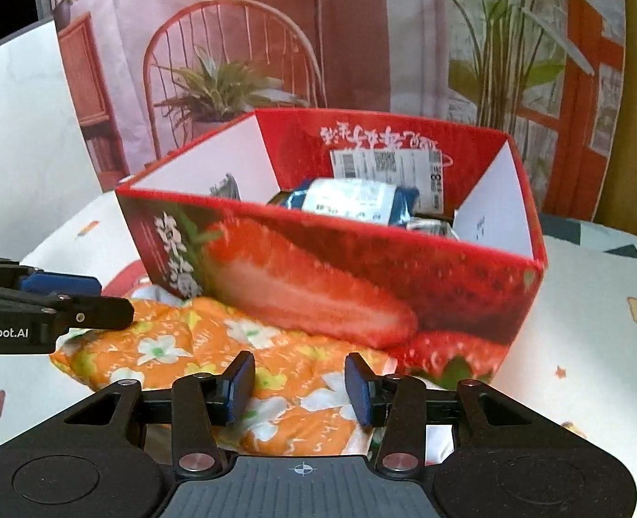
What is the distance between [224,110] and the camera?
61.0cm

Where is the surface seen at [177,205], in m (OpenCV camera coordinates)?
(-0.094, -0.037, 0.219)

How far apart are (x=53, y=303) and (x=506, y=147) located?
1.218 feet

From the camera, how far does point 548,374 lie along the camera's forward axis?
0.222 meters

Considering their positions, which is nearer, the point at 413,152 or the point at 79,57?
the point at 413,152

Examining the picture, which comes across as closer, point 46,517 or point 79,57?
point 46,517

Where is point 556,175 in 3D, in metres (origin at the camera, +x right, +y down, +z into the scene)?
(0.389, -0.141, 0.457)

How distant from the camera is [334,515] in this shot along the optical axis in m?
0.042

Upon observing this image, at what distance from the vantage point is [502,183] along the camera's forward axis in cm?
25.6

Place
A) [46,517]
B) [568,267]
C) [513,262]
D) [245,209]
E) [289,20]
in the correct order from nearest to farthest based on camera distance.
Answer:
[46,517] → [513,262] → [245,209] → [568,267] → [289,20]

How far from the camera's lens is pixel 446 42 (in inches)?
16.39

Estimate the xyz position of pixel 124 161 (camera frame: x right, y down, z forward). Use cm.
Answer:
(-50.4, -26.4, 78.2)

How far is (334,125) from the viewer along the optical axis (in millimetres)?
369

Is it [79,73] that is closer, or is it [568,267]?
[568,267]

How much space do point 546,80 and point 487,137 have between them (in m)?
0.240

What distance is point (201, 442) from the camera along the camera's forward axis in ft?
0.195

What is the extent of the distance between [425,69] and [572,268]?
1.144 ft

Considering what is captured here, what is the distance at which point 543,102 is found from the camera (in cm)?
40.5

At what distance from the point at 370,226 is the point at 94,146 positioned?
3.093ft

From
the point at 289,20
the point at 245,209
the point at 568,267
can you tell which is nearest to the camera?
the point at 245,209

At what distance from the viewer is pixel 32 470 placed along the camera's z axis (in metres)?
0.037

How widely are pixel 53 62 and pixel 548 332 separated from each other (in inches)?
53.63

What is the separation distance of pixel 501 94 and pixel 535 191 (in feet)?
0.552
